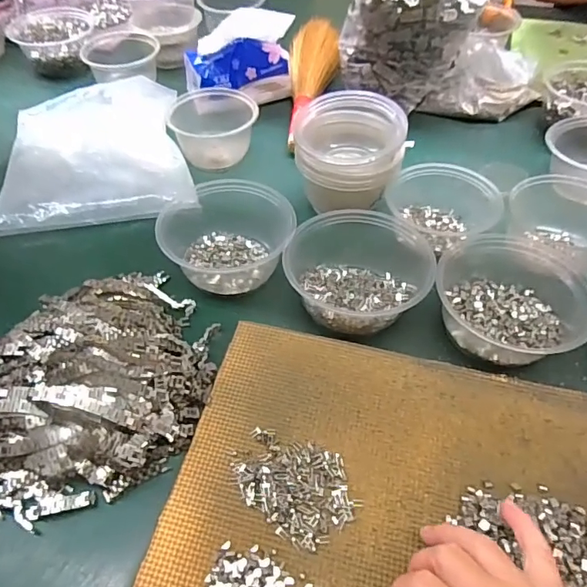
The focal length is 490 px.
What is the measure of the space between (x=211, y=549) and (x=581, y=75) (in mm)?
766

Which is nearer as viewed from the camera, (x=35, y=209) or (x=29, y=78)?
(x=35, y=209)

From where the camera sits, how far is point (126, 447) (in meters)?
0.356

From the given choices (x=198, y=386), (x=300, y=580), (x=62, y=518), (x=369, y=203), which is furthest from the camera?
(x=369, y=203)

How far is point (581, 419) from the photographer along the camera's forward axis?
41.0cm

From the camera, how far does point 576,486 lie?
0.371 m

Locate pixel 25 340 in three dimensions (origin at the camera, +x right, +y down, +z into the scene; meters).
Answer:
(-0.226, 0.040, 0.395)

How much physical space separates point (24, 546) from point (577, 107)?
30.54 inches

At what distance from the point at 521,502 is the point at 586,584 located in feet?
0.192

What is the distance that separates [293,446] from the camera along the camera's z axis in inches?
15.02

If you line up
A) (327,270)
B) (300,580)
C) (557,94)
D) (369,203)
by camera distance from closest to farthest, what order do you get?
1. (300,580)
2. (327,270)
3. (369,203)
4. (557,94)

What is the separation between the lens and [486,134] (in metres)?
0.716

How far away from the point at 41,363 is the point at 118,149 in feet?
1.143

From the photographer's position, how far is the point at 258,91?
74.2 centimetres

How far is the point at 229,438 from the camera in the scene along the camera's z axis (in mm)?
386

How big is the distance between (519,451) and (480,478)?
1.76 inches

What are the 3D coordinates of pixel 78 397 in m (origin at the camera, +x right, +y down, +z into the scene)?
(-0.165, 0.081, 0.358)

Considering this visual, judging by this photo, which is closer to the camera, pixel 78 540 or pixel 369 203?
pixel 78 540

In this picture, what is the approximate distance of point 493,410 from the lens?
0.414 meters

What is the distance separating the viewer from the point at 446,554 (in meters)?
0.284

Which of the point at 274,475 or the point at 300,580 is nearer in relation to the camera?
the point at 300,580

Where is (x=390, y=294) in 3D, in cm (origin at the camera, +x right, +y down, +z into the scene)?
(9.2, 0.3, 47.8)

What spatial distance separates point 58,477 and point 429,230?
0.440m
